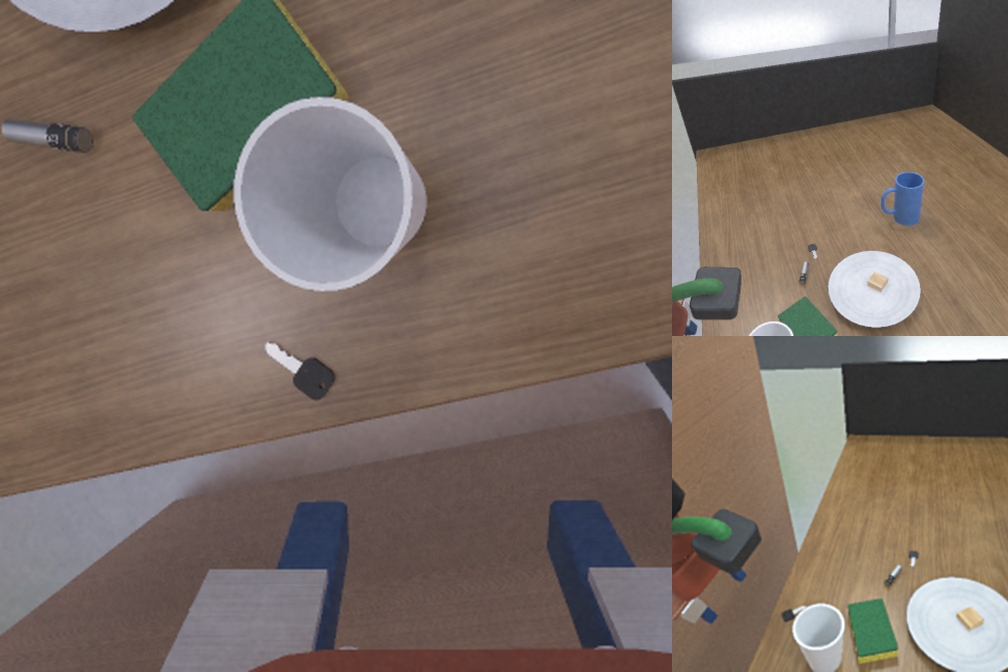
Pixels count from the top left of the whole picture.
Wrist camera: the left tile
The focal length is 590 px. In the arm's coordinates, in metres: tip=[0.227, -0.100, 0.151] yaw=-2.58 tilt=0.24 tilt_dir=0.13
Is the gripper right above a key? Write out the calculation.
Key: at (305, 372)
Going straight down, the gripper lands at: (500, 349)
Offset right in the picture ~ -0.112 m
Offset up in the picture ~ -0.018 m
Picture right, in the arm's axes = (cos(yaw), sin(yaw)) = (cos(-2.58), sin(-2.58)) = (-0.846, -0.533)
Picture up, in the arm's axes = (-sin(yaw), cos(yaw)) = (0.533, -0.846)
Move = offset right * picture right + offset up * picture up = -0.112 * (-0.846, -0.533) + (-0.018) * (0.533, -0.846) = (0.085, 0.075) m
New position = tip + move = (0.227, -0.100) + (0.085, 0.075) = (0.312, -0.025) m
Distance to move = sqrt(0.085**2 + 0.075**2) = 0.113 m
Lined up (within 0.02 m)? 0.113 >= 0.02, so no
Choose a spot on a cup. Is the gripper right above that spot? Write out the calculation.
Cup: at (325, 195)
Going straight down, the gripper lands at: (500, 349)
Offset right in the picture ~ -0.090 m
Offset up in the picture ~ 0.082 m
Picture right, in the arm's axes = (cos(yaw), sin(yaw)) = (cos(-2.58), sin(-2.58)) = (-0.846, -0.533)
Picture up, in the arm's axes = (-sin(yaw), cos(yaw)) = (0.533, -0.846)
Move = offset right * picture right + offset up * picture up = -0.090 * (-0.846, -0.533) + 0.082 * (0.533, -0.846) = (0.120, -0.021) m
New position = tip + move = (0.227, -0.100) + (0.120, -0.021) = (0.347, -0.121) m
Distance to move = sqrt(0.120**2 + (-0.021)**2) = 0.122 m
Lined up (within 0.02 m)? 0.122 >= 0.02, so no
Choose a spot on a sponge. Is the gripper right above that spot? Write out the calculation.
Sponge: at (232, 98)
Going straight down, the gripper lands at: (500, 349)
Offset right in the picture ~ -0.136 m
Offset up in the picture ~ 0.129 m
Picture right, in the arm's axes = (cos(yaw), sin(yaw)) = (cos(-2.58), sin(-2.58)) = (-0.846, -0.533)
Picture up, in the arm's axes = (-sin(yaw), cos(yaw)) = (0.533, -0.846)
Move = offset right * picture right + offset up * picture up = -0.136 * (-0.846, -0.533) + 0.129 * (0.533, -0.846) = (0.184, -0.037) m
New position = tip + move = (0.227, -0.100) + (0.184, -0.037) = (0.411, -0.137) m
Distance to move = sqrt(0.184**2 + (-0.037)**2) = 0.188 m
Lined up (within 0.02 m)? 0.188 >= 0.02, so no
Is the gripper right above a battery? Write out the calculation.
Battery: at (47, 135)
Going straight down, the gripper lands at: (500, 349)
Offset right in the picture ~ -0.258 m
Offset up in the picture ~ 0.117 m
Picture right, in the arm's axes = (cos(yaw), sin(yaw)) = (cos(-2.58), sin(-2.58)) = (-0.846, -0.533)
Picture up, in the arm's axes = (-sin(yaw), cos(yaw)) = (0.533, -0.846)
Move = offset right * picture right + offset up * picture up = -0.258 * (-0.846, -0.533) + 0.117 * (0.533, -0.846) = (0.281, 0.039) m
New position = tip + move = (0.227, -0.100) + (0.281, 0.039) = (0.508, -0.061) m
Distance to move = sqrt(0.281**2 + 0.039**2) = 0.284 m
Lined up (within 0.02 m)? 0.284 >= 0.02, so no
